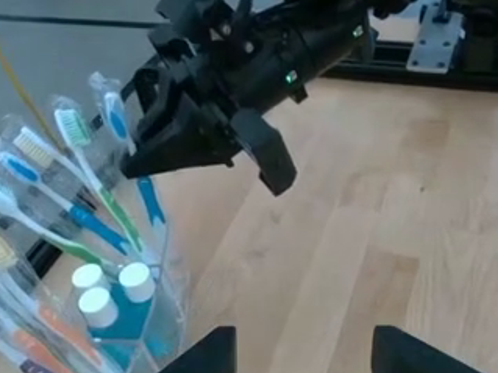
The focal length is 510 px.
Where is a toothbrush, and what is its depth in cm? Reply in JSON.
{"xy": [24, 172], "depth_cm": 36.2}
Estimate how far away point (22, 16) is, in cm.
312.6
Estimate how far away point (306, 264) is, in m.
0.47
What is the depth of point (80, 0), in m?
3.16
